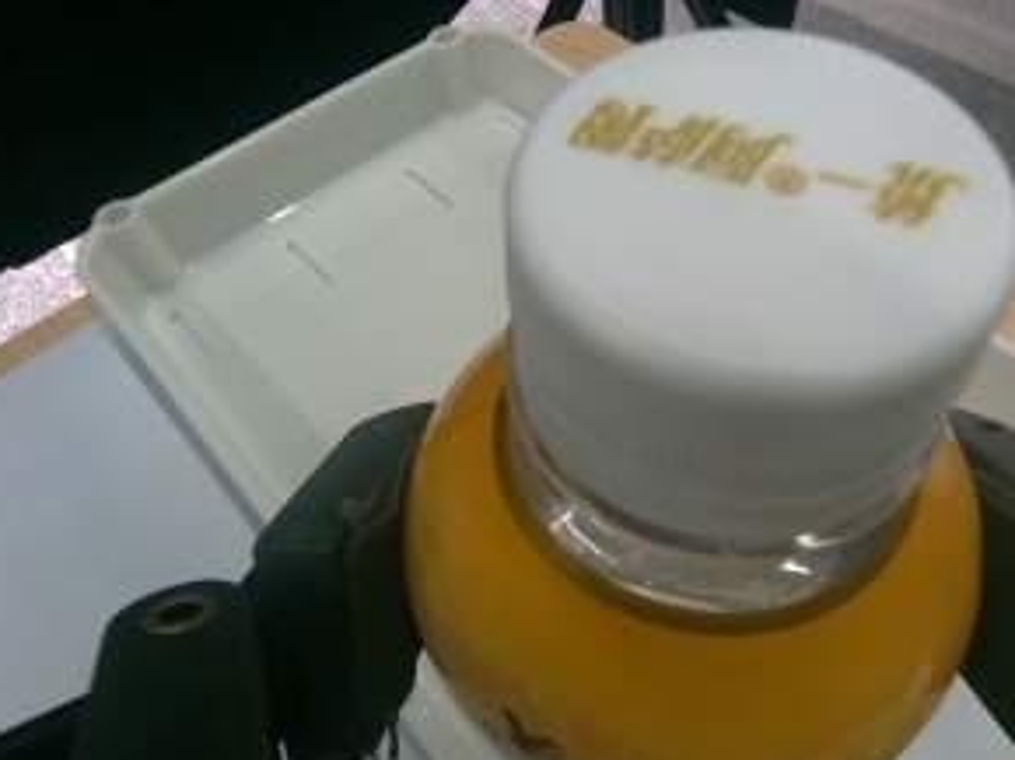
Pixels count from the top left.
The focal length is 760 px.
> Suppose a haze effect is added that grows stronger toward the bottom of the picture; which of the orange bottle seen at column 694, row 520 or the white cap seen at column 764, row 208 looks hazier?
the orange bottle
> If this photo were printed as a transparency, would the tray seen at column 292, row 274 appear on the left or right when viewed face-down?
right
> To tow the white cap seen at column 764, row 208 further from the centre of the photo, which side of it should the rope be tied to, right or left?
right
